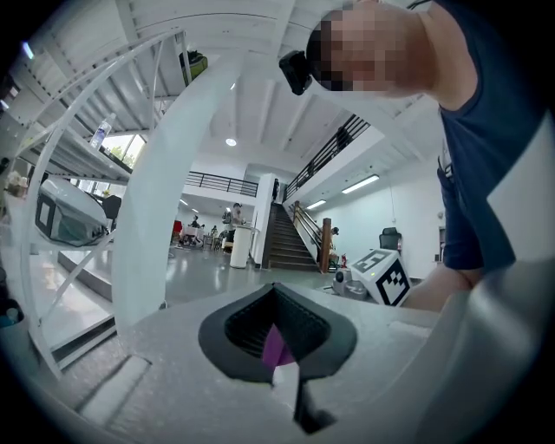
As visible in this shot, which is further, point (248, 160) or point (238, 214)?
point (248, 160)

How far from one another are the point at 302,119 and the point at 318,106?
2.866 feet

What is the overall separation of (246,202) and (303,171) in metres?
3.147

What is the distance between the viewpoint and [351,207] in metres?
3.942

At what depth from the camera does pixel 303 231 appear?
168.84 inches

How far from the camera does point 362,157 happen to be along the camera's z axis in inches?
88.28

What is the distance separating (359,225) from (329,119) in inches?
166.26

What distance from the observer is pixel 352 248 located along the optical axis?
3632 mm

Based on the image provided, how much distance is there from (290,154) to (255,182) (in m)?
2.579

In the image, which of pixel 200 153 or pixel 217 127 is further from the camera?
pixel 200 153

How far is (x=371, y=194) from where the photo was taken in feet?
10.598

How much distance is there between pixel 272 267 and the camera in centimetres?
275.5

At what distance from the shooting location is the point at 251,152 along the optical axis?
6.487 metres

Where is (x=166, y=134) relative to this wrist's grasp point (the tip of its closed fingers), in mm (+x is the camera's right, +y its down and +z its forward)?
(-619, -534, 414)

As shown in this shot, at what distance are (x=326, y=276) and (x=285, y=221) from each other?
2.753 metres

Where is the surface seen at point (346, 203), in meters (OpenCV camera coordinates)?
(2.431, -0.598, 4.186)

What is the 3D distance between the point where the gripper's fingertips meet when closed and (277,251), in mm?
3158

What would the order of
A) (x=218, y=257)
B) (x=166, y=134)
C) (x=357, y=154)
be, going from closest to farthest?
(x=166, y=134)
(x=357, y=154)
(x=218, y=257)

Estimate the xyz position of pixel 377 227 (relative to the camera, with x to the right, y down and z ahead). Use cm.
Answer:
(264.9, 18.4, 291.4)

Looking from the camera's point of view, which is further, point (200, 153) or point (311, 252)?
point (200, 153)

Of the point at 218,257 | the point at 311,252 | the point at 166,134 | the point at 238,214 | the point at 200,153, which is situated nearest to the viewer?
the point at 166,134

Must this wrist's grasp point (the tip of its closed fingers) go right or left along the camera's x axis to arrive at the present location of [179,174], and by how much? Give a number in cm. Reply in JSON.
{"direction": "left", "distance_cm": 59.1}

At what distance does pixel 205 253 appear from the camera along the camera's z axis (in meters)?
3.076

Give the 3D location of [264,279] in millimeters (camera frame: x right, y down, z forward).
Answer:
(-173, 843, 1762)

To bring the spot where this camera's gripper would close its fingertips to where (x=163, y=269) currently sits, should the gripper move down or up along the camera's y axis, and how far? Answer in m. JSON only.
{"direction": "down", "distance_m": 0.238}

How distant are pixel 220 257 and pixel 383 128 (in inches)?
164.74

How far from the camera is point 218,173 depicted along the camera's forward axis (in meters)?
6.203
